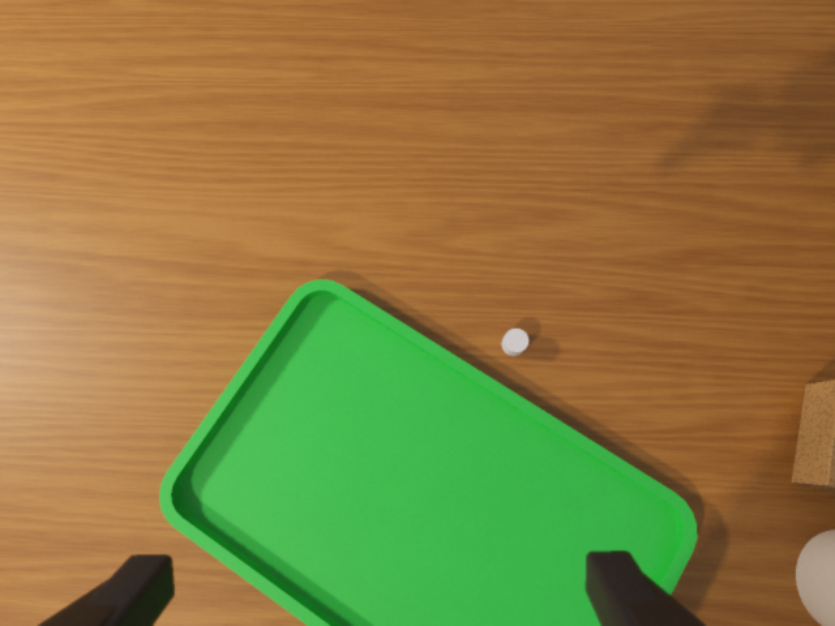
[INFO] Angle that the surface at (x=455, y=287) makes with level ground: 0°
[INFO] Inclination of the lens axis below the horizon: 77°
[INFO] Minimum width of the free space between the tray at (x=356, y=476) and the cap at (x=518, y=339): 22 millimetres
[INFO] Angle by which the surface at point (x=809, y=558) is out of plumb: 7°
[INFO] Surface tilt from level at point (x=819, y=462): 90°
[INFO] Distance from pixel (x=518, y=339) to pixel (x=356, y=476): 138 millimetres
